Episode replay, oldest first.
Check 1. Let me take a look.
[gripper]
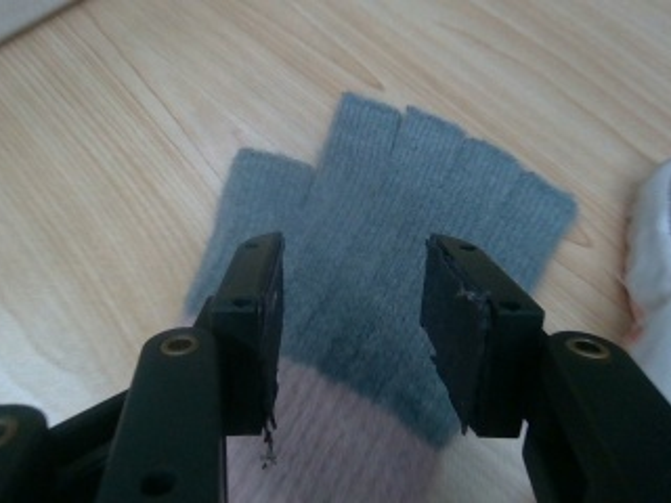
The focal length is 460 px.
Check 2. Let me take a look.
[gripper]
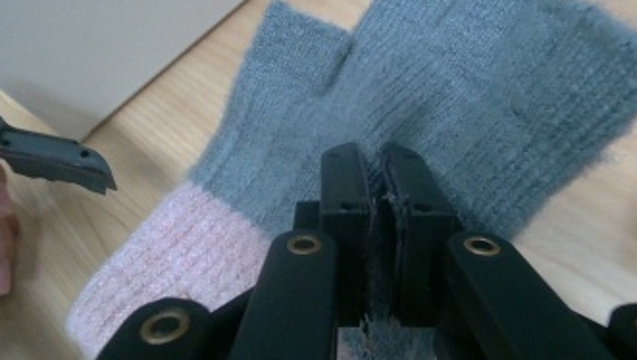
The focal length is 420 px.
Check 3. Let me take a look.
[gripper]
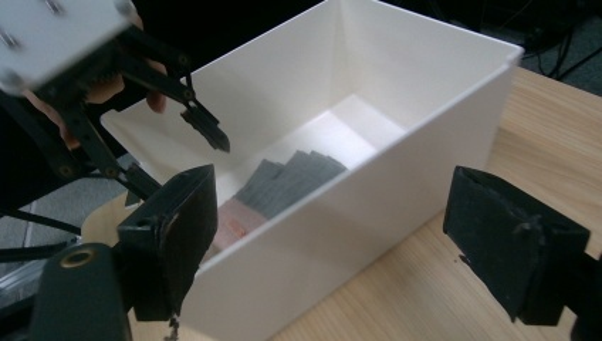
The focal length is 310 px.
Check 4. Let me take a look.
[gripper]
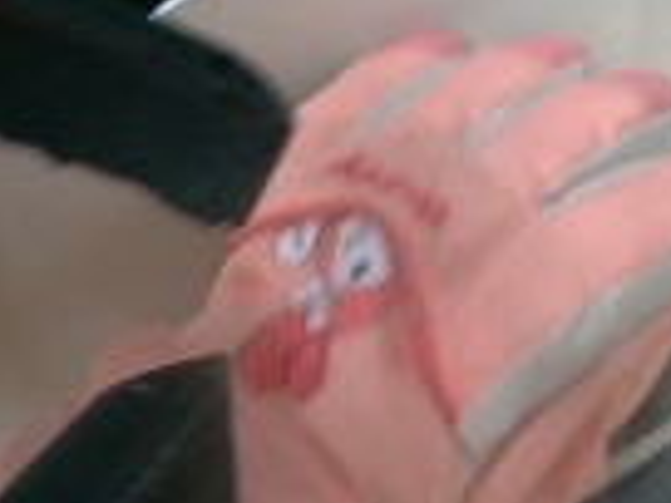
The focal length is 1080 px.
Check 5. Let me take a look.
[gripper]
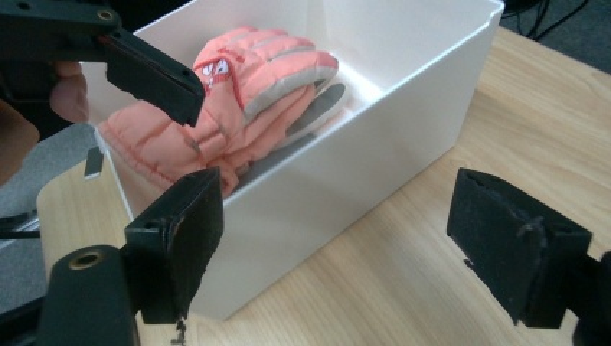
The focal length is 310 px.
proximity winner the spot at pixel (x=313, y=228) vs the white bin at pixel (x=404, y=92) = the white bin at pixel (x=404, y=92)
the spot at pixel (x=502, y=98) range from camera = 33.5 centimetres
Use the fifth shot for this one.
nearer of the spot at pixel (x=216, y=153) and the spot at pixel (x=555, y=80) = the spot at pixel (x=216, y=153)
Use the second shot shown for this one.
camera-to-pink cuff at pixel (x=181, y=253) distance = 16.4 centimetres
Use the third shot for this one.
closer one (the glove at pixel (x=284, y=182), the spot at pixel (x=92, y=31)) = the spot at pixel (x=92, y=31)
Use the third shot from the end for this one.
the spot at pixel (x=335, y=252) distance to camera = 23.3 centimetres
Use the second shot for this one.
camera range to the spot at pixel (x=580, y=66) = 9.1 centimetres
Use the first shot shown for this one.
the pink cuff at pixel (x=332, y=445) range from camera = 13.3 centimetres
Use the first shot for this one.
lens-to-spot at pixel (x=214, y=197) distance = 16.1 centimetres
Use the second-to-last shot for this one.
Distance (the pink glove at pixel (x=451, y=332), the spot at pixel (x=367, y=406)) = 2.6 centimetres
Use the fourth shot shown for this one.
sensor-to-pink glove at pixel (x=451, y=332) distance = 22.0 centimetres
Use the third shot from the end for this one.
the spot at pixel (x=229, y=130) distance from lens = 36.9 centimetres
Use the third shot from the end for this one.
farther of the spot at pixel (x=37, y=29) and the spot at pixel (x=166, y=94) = the spot at pixel (x=166, y=94)
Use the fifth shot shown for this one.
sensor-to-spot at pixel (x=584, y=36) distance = 116.2 centimetres
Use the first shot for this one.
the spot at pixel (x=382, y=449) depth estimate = 13.5 centimetres
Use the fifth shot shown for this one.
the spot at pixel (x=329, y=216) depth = 25.0 centimetres
